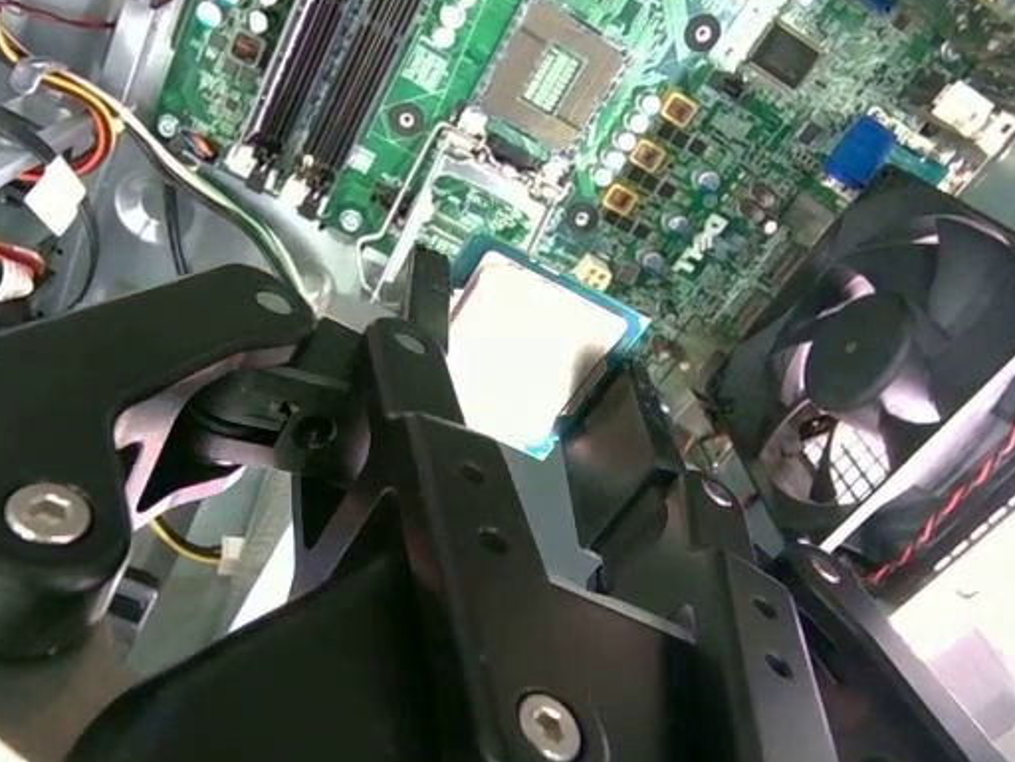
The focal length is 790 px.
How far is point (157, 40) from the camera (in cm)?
27.2
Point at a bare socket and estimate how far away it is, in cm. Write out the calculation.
Location: (552, 64)
Endpoints: (519, 130), (585, 24)
Span in pixels = sqrt((585 - 519)**2 + (130 - 24)**2) = 125 px
True span ~ 4.1 cm
Depth = focal length * true span / span in pixels = 790 * 4.1 / 125 = 25.9 cm
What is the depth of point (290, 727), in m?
0.060
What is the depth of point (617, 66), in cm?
27.0
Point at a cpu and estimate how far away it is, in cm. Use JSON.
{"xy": [532, 350], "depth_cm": 14.8}
